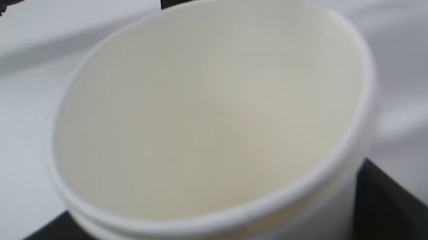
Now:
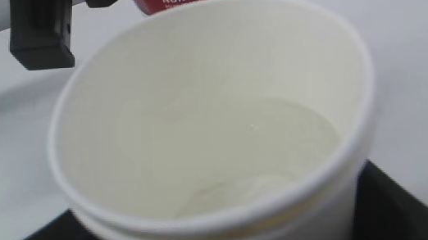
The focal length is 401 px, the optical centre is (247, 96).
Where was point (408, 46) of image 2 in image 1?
out of view
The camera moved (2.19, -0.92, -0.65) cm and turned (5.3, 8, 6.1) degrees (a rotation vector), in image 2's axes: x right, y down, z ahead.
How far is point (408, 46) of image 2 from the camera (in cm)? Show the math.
Match in image 1: out of view, so can't triangulate
Depth ≈ 34.6 cm
